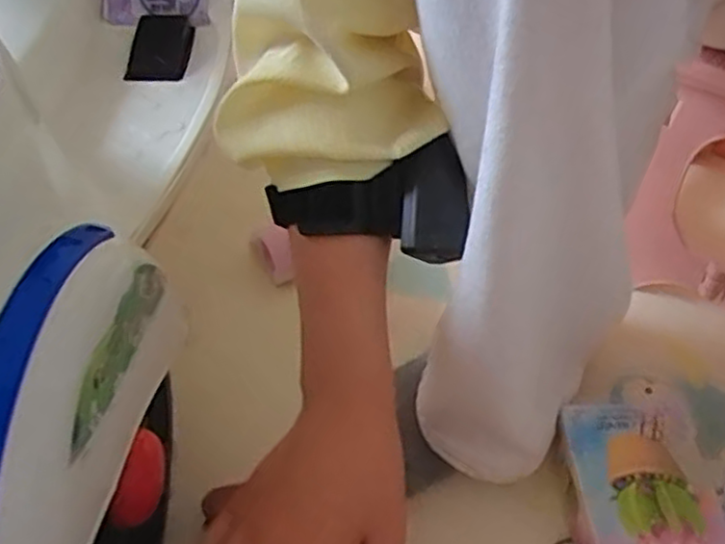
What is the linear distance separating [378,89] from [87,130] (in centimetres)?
27.3

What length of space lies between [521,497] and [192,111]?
37.7 cm

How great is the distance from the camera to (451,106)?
0.311 meters

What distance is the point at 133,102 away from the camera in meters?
0.547

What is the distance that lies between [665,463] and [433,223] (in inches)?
8.26

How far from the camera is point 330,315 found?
355 mm

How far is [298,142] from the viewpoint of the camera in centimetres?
34.1

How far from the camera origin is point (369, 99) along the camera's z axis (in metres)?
0.338

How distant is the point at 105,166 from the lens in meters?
0.465

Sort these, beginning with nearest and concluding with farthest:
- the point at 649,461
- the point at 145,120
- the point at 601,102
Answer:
the point at 601,102, the point at 649,461, the point at 145,120

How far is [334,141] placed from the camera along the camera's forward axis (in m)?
0.335

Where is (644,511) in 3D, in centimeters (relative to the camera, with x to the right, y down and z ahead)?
(15.9, 13.4, 39.2)

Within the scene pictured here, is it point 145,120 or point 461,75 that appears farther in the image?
point 145,120

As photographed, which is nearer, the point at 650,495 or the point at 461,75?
the point at 461,75

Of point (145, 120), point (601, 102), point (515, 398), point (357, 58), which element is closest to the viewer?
point (601, 102)

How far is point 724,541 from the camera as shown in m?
0.374

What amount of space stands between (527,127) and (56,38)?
463 mm

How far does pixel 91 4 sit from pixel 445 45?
1.444ft

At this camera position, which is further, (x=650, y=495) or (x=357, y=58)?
(x=650, y=495)

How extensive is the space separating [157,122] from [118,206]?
0.125 meters

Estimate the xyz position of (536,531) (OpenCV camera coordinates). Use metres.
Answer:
(0.116, 0.170, 0.464)

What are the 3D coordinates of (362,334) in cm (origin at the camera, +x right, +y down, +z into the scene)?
(0.0, 3.1, 35.2)

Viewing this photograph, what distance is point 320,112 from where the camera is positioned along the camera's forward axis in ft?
1.090
